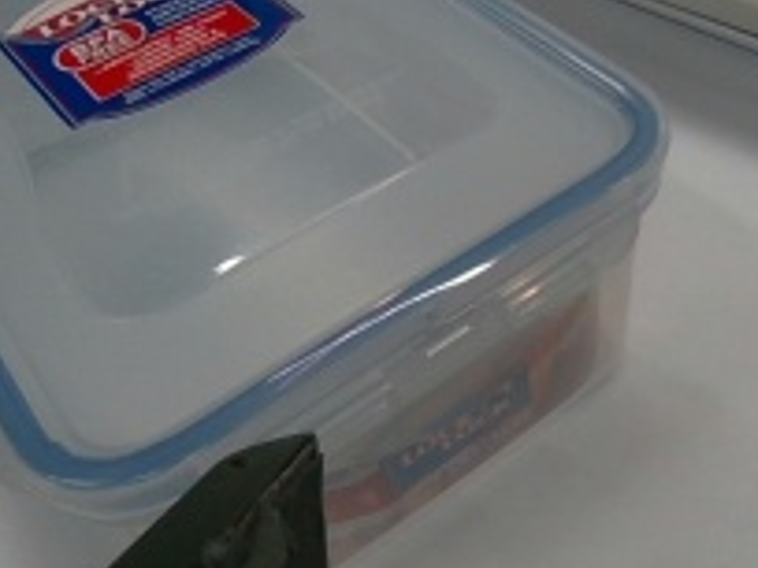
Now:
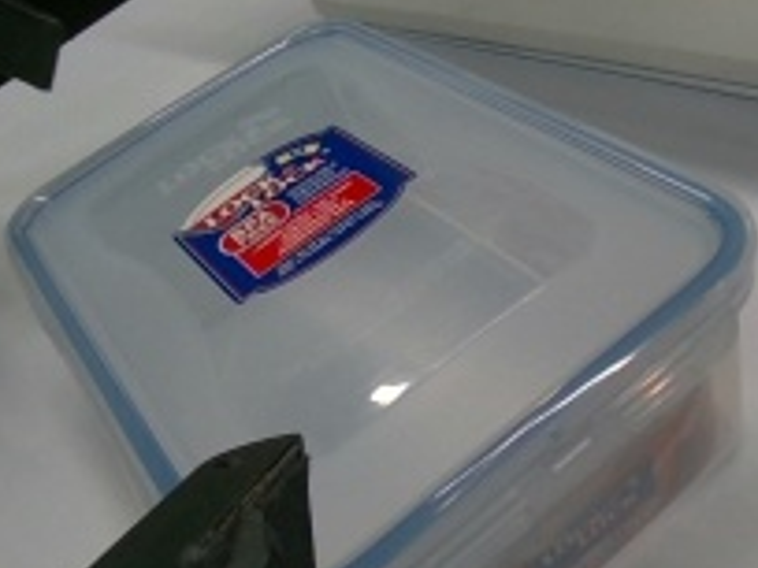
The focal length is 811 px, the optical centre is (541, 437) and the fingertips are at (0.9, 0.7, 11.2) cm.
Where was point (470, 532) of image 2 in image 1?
[321, 416]
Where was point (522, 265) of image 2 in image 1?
[394, 141]
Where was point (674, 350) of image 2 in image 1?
[570, 242]
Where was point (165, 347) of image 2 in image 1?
out of view
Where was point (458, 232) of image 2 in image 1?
[326, 94]
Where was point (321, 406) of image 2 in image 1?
[155, 259]
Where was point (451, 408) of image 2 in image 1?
[313, 276]
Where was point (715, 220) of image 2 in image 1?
[627, 114]
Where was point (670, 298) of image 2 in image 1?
[570, 188]
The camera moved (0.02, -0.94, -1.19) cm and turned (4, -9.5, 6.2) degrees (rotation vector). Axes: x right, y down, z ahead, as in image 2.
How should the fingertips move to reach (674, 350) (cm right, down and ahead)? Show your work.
Match in image 1: (570, 242)
Lens distortion: small
With the camera's turn undone = (570, 242) rotated by (-4, 9.5, -6.2) degrees = (687, 289)
Disparity in y = 289 - 350 = -61 px
Pixels from centre = 289 - 437 = -148 px
Depth = (focal length · move down - pixels from centre · move ahead) / disparity = (811 · (-0.94) - (-148) · (-1.19)) / (-61) = (-762.34 - 176.12) / (-61) = -938.46 / (-61) = 15.4 cm
Right of the camera = (x - centre x) · depth / focal length = (674 - 541) · 15.4 / 811 = 2.5 cm
Down from the camera = (y - centre y) · depth / focal length = (350 - 437) · 15.4 / 811 = -1.7 cm
From the fingertips = (right, down, depth) - fingertips = (2.5, -1.7, 15.4) - (0.9, 0.7, 11.2) = (1.6, -2.4, 4.2) cm
Would closing now pinch that exact spot? no
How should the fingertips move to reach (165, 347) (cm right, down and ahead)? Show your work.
Match in image 1: out of view, so can't triangulate
Depth ≈ 18.2 cm
Right of the camera = (x - centre x) · depth / focal length = (165 - 541) · 18.2 / 811 = -8.4 cm
Down from the camera = (y - centre y) · depth / focal length = (347 - 437) · 18.2 / 811 = -2.0 cm
From the fingertips = (right, down, depth) - fingertips = (-8.4, -2.0, 18.2) - (0.9, 0.7, 11.2) = (-9.3, -2.7, 7.0) cm
Would closing now pinch that exact spot? no
